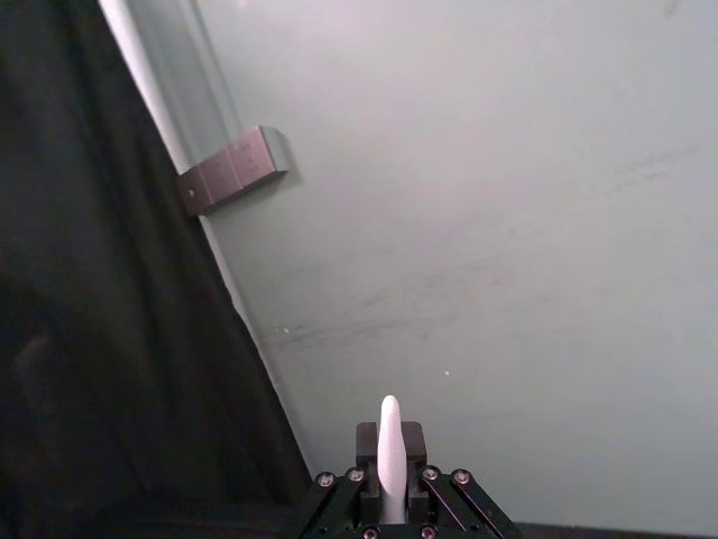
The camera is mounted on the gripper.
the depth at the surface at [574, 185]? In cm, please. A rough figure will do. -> About 61 cm
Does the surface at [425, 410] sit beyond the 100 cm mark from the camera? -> No
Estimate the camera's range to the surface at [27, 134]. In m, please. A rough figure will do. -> About 0.81 m
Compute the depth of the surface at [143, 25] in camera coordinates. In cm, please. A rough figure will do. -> About 91 cm
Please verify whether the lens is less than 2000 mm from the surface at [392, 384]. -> Yes
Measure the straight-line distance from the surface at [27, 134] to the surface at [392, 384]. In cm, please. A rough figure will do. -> About 83 cm
